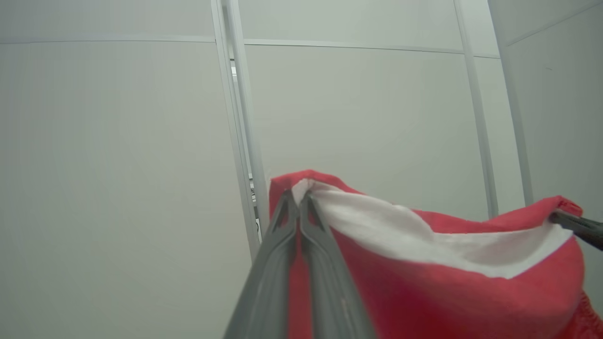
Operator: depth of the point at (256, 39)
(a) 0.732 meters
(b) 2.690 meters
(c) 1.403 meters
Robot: a
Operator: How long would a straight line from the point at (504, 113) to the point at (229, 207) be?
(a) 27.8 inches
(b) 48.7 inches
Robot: b
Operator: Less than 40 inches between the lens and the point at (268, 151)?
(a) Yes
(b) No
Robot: a
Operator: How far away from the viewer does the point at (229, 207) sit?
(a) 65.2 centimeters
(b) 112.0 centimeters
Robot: a
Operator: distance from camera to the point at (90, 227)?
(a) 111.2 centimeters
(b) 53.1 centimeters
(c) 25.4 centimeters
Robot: b
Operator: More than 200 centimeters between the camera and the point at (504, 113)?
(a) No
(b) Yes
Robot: a
